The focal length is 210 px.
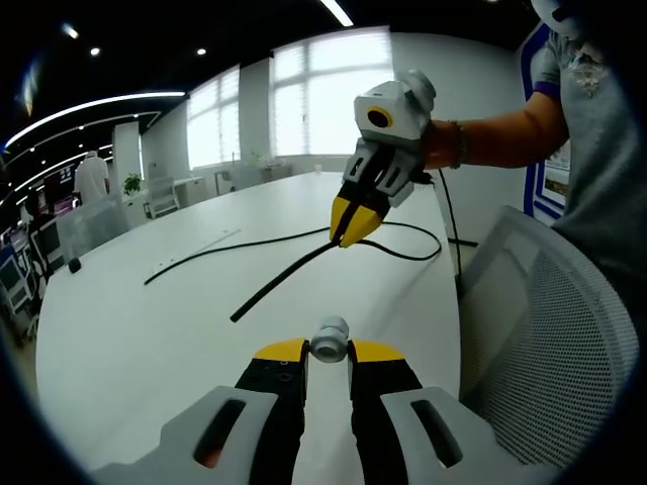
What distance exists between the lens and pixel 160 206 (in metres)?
2.385

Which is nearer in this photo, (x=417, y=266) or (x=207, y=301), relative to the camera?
(x=207, y=301)

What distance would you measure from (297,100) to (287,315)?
3.082 meters

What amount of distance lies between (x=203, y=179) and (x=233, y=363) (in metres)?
3.771

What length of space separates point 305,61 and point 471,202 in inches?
113.58

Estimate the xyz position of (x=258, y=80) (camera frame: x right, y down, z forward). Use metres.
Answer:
(-1.103, -2.625, 2.553)

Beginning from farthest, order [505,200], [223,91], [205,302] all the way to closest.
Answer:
[223,91], [505,200], [205,302]

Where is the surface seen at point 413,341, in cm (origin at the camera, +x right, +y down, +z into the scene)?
(10.9, 12.1, 23.3)

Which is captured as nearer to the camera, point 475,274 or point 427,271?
point 475,274

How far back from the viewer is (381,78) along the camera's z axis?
193.3 centimetres

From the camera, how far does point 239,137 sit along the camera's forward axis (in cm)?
308.1

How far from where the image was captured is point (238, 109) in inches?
114.54

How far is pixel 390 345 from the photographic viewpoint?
23.1 centimetres

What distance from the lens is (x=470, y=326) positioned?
0.807ft

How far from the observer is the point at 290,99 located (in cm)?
253.2

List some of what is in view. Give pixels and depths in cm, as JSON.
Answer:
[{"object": "gland", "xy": [331, 341], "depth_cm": 11.1}]

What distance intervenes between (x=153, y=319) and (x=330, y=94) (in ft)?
9.599

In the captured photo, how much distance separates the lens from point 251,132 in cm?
294.5
